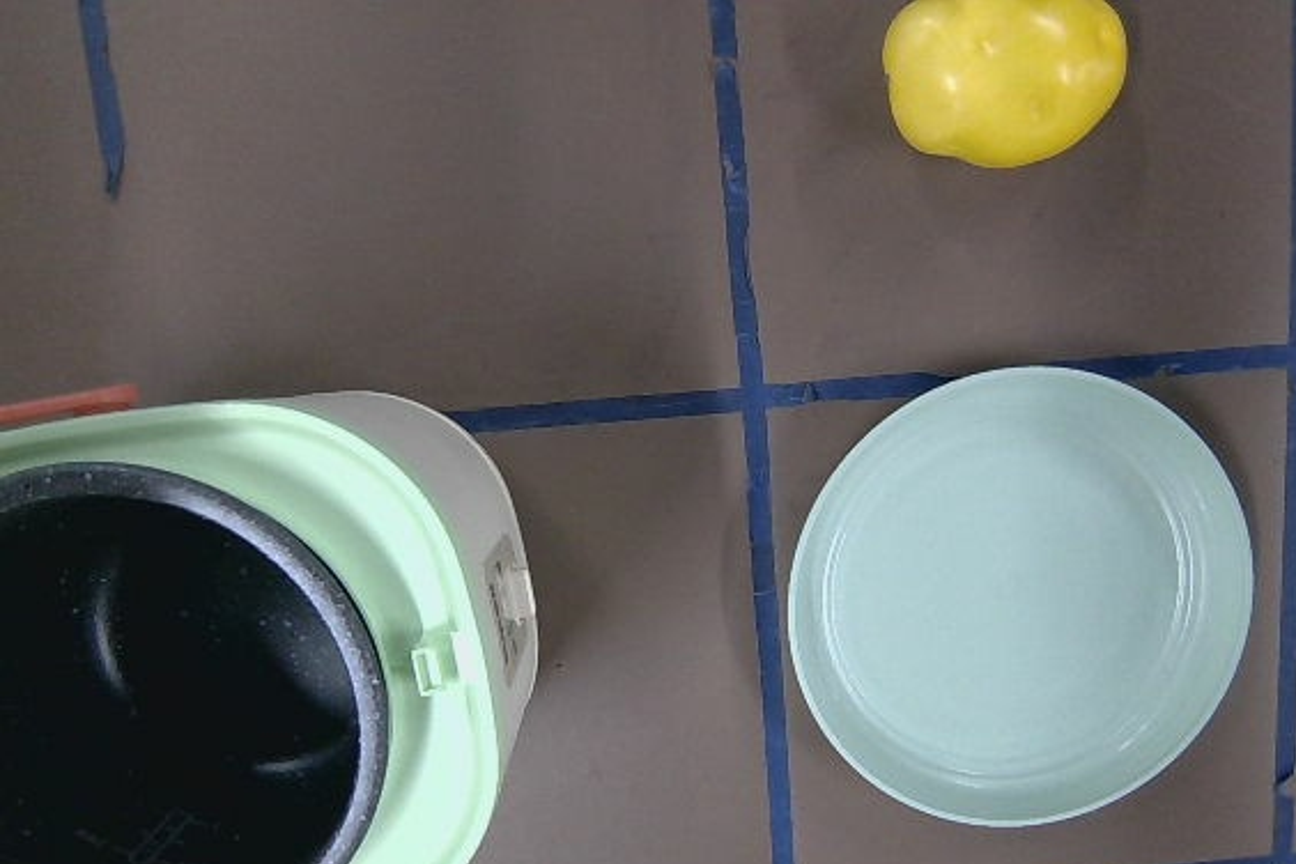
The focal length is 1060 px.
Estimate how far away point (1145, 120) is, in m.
0.436
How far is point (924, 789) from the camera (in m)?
0.471
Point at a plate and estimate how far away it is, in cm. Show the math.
Position in the image: (1019, 600)
Edge pixels: (789, 597), (1251, 597)
Apparent span = 1251 - 789 = 462 px
Actual span: about 20.1 cm
Depth = focal length * actual span / apparent span = 1060 * 20.1 / 462 = 46.1 cm
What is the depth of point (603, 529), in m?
0.457
